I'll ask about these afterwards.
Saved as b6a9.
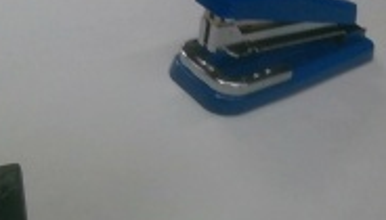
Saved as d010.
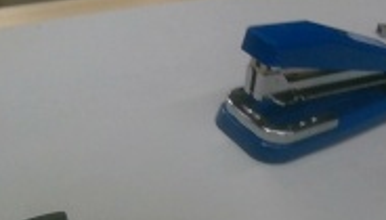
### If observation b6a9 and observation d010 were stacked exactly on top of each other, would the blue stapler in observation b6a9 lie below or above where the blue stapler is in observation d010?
above

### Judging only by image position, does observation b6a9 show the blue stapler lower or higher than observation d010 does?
higher

